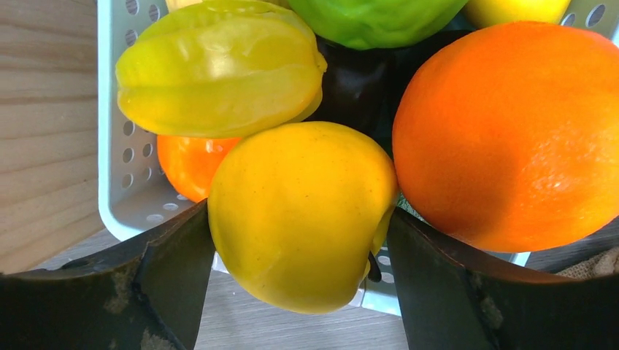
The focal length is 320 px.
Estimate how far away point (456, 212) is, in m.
0.103
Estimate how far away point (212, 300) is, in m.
0.273
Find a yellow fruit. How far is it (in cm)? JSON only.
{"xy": [304, 197], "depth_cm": 10.8}
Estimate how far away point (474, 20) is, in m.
0.147
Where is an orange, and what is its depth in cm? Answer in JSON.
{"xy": [506, 125], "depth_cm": 8.9}
